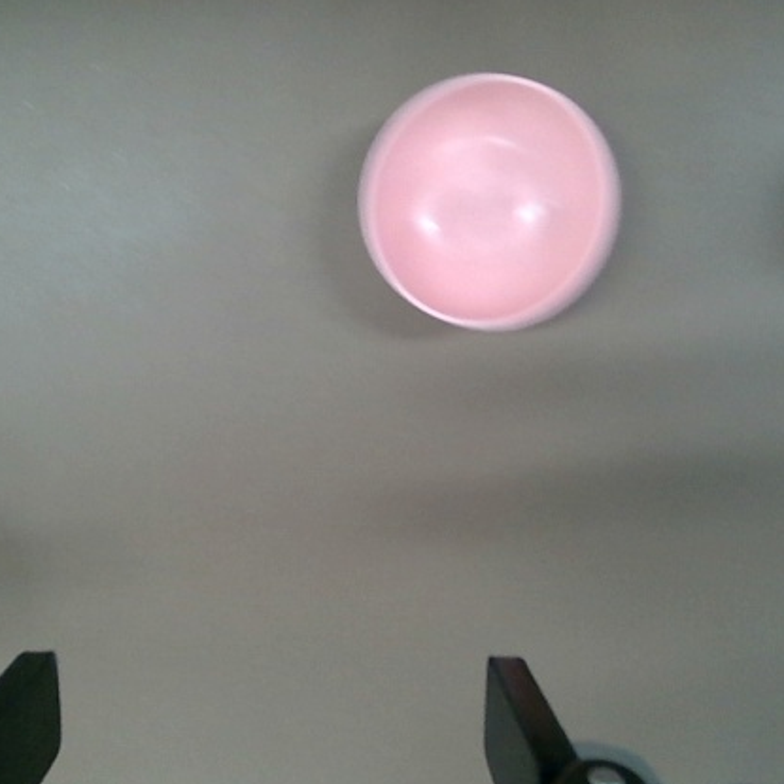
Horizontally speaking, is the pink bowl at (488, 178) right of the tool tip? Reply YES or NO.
YES.
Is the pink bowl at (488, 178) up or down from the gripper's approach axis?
Up.
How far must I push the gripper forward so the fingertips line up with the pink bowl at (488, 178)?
294 mm.
